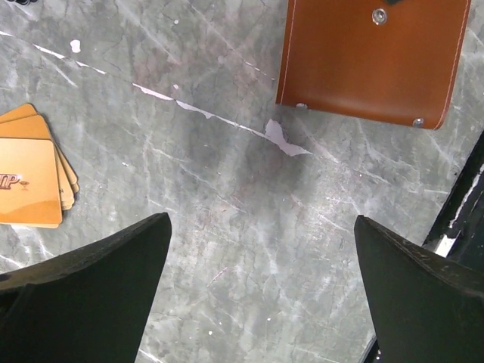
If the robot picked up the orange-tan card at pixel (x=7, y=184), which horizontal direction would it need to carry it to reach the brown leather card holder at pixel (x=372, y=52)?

right

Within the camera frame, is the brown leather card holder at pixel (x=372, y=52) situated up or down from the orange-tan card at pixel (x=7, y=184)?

up

